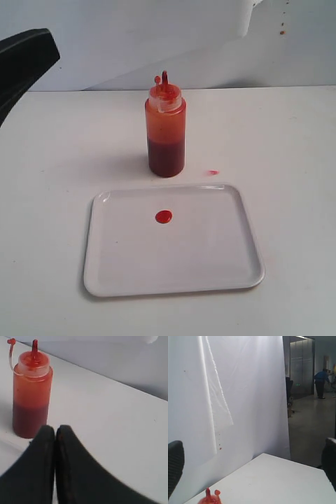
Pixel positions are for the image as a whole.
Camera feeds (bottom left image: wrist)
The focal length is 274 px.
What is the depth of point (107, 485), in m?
0.070
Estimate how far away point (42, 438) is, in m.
0.102
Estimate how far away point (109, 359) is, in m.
0.704
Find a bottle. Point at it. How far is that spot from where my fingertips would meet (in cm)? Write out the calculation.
Where the fingertips would meet: at (54, 460), depth ≈ 12.0 cm
Bottle: at (32, 397), depth ≈ 47.3 cm
Ahead = object depth − fingertip depth = 47.3 − 12.0 = 35.3 cm
Right of the fingertips ≈ -3.4 cm
Down from the fingertips ≈ -0.9 cm
Distance = √(ahead² + right² + down²) = √(35.3² + (-3.4)² + (-0.9)²) = 35.5 cm
